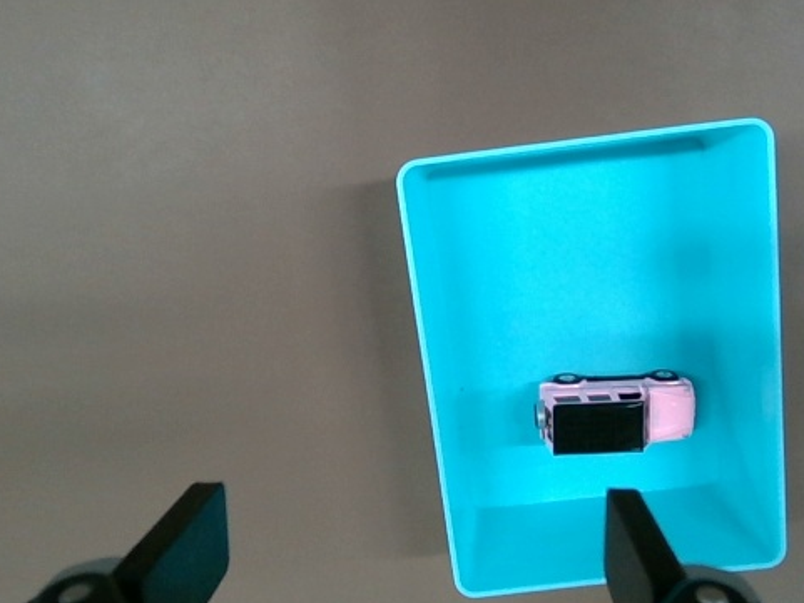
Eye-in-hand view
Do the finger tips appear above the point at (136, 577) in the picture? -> yes
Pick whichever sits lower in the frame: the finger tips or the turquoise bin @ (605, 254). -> the finger tips
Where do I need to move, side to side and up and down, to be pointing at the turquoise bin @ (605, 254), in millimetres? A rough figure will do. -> right: 129, then up: 27
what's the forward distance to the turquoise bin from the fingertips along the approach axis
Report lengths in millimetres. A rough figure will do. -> 362
